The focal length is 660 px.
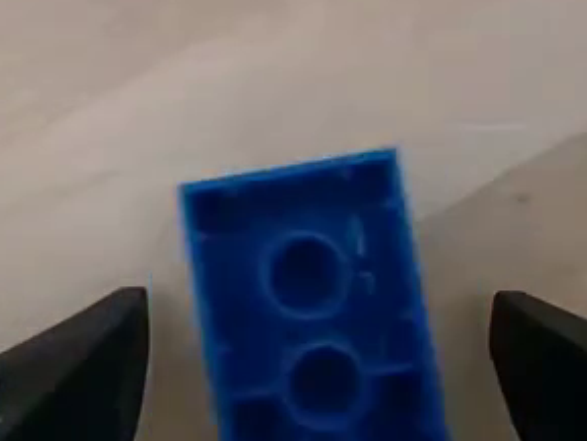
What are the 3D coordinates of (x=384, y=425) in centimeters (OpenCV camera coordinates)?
(1.3, 3.0, 9.8)

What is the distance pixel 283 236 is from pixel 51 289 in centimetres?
4.4

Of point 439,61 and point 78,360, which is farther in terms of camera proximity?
point 439,61

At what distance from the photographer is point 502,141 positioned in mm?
118

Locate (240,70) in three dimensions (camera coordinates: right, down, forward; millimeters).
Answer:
(-10, -26, 115)

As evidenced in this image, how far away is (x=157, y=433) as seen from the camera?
11.3cm

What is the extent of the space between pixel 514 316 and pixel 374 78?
0.153 ft

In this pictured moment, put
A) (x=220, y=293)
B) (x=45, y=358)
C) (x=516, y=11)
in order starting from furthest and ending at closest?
(x=516, y=11) → (x=220, y=293) → (x=45, y=358)

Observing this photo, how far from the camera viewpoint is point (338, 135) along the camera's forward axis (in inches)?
4.57

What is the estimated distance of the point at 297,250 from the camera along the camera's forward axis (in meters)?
0.099

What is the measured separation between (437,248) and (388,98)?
2.8cm

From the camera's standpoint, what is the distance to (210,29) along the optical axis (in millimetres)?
115

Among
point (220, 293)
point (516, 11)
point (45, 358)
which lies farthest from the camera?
point (516, 11)

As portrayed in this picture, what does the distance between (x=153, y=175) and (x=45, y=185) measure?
0.062 ft

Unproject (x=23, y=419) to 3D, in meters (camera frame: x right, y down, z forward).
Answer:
(-0.027, 0.020, 0.063)

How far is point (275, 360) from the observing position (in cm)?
9.7

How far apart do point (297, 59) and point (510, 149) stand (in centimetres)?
4.1

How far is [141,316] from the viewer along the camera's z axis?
0.101 meters

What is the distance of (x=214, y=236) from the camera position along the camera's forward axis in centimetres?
9.9

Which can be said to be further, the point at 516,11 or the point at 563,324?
the point at 516,11

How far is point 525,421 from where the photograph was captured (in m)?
0.097

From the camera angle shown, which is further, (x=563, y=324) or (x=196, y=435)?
(x=196, y=435)
